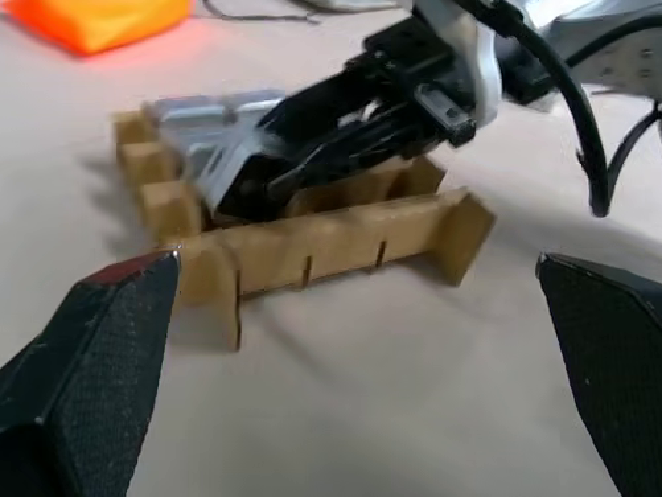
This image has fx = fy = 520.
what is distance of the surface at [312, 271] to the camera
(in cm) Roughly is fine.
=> Looks like 26 cm.
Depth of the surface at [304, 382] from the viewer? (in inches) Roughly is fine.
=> It's about 9 in away.
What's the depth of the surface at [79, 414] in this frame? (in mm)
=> It's about 62 mm away.
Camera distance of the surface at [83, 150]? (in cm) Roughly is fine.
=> Roughly 34 cm.
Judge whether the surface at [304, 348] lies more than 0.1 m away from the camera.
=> yes
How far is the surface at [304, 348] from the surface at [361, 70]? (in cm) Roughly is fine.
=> I'd say 14 cm.
